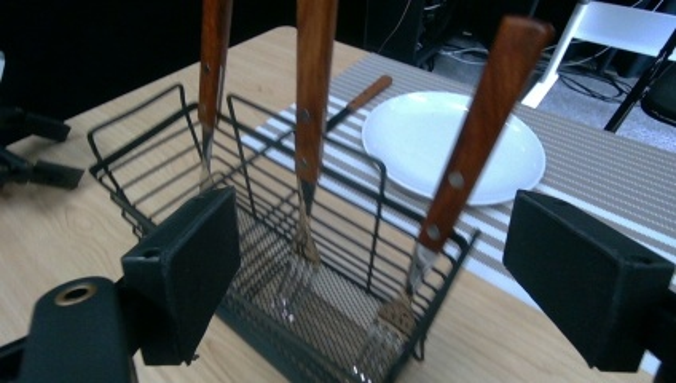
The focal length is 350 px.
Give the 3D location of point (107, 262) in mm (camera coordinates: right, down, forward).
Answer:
(-197, 61, 295)

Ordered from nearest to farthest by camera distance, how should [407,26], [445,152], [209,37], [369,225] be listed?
[209,37] → [369,225] → [445,152] → [407,26]

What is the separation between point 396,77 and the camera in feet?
1.733

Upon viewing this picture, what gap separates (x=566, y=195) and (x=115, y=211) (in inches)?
17.95

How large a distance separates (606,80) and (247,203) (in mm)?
2211

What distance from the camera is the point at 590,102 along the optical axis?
1677 millimetres

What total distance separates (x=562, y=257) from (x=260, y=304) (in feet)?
0.771

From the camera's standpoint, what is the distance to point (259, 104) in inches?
18.62

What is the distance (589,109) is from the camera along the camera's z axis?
163.4 centimetres

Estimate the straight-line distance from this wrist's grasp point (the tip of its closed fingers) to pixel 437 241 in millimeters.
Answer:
58

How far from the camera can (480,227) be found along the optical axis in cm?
32.9

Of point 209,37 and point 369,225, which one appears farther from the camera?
point 369,225

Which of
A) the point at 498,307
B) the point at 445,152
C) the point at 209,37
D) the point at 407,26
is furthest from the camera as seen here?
the point at 407,26

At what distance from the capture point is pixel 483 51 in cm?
198.1

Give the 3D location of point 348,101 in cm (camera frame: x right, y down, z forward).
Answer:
(1.5, -12.4, 47.9)

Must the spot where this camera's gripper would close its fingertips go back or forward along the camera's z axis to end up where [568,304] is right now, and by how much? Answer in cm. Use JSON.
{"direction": "back", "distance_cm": 4.0}

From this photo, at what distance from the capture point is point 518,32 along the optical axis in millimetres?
114

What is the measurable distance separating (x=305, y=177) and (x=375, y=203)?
0.577 ft

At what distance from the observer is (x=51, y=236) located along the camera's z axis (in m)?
0.312

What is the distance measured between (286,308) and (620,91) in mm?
2190

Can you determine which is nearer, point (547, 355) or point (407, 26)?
point (547, 355)

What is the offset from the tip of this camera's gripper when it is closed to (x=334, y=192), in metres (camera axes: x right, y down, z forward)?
(-0.012, -0.005, 0.242)

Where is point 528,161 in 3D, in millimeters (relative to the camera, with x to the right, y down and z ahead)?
(210, -32, 379)

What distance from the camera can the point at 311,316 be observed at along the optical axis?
0.861 feet

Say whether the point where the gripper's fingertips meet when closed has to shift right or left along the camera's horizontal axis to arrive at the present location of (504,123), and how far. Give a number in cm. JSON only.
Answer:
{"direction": "right", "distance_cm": 5.3}

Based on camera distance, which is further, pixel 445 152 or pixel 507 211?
pixel 445 152
